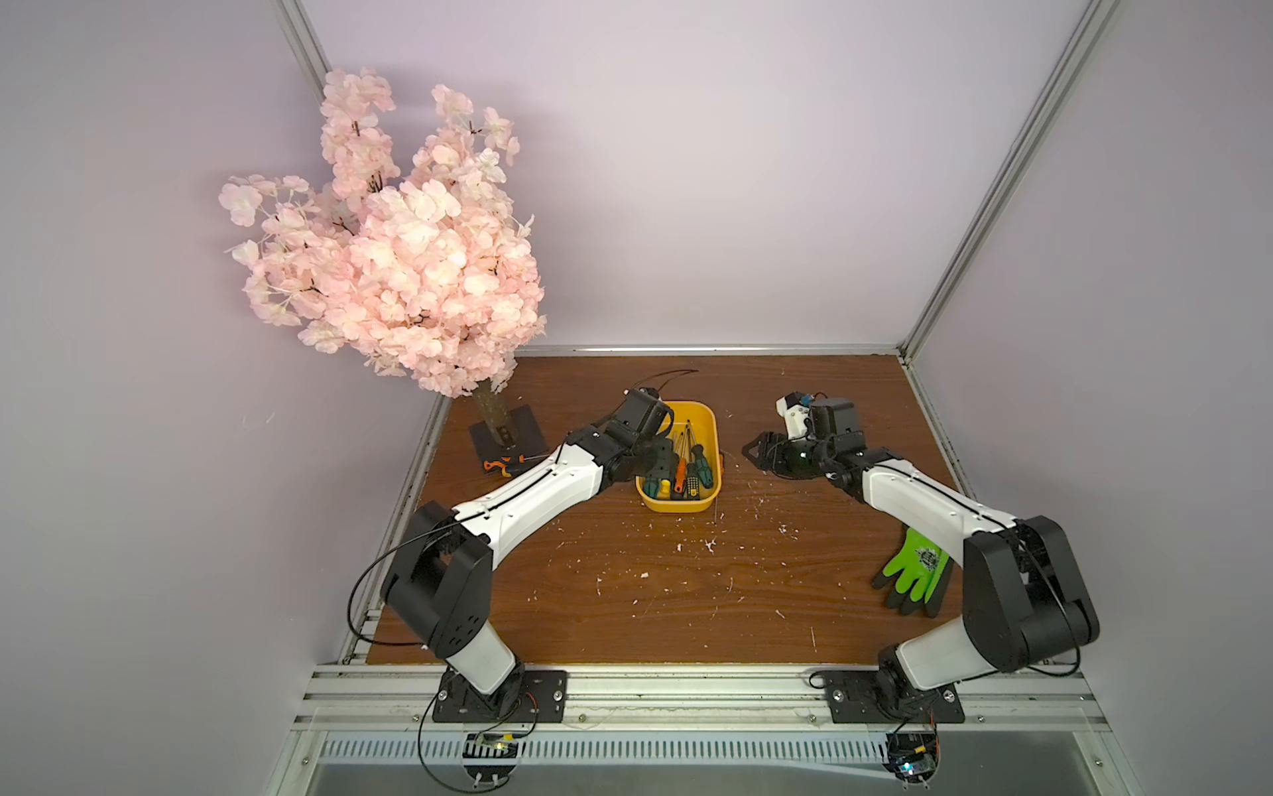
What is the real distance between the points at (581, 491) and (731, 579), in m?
0.427
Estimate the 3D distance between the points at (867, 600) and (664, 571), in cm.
35.9
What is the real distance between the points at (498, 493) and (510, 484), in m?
0.019
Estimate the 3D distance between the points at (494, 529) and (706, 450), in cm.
62.1
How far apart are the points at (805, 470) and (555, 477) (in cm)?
42.9
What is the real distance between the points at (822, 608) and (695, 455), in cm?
36.8
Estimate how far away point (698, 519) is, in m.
0.941
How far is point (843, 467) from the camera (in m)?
0.680
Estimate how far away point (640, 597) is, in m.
0.848
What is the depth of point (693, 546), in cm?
90.6
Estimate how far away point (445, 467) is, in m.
1.020
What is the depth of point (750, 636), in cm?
80.7
